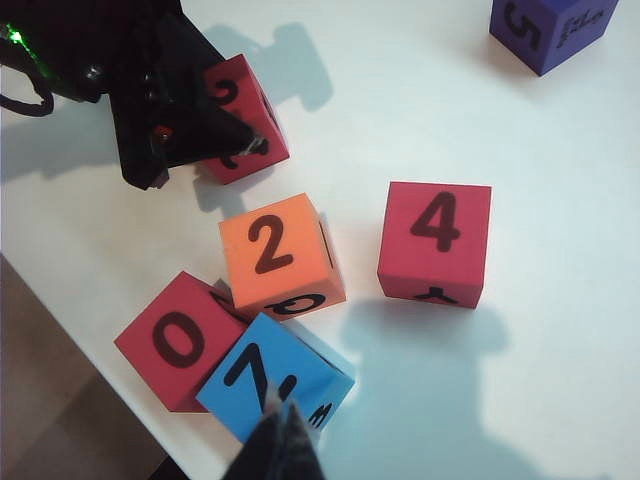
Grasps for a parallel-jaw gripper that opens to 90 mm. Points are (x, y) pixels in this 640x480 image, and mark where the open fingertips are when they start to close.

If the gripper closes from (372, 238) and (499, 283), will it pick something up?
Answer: Yes

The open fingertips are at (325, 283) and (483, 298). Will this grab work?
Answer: No

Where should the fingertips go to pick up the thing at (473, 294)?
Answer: [[368, 243], [504, 257]]

